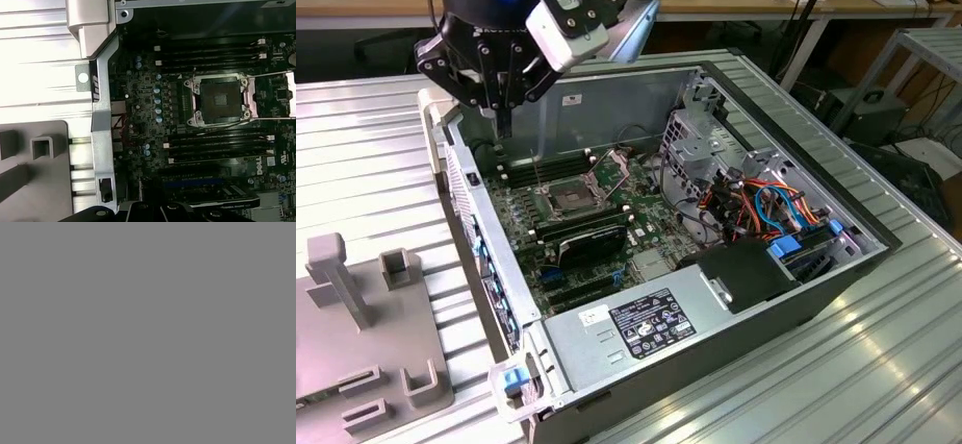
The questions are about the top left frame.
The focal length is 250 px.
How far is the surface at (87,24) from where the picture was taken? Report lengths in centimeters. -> 20.3 centimeters.
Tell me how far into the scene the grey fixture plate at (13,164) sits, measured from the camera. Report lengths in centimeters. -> 35.7 centimeters.
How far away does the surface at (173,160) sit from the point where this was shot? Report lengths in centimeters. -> 34.2 centimeters.
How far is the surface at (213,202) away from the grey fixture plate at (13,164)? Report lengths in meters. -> 0.283 meters.
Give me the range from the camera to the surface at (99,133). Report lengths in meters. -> 0.202 meters.
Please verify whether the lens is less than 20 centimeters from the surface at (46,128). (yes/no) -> No.
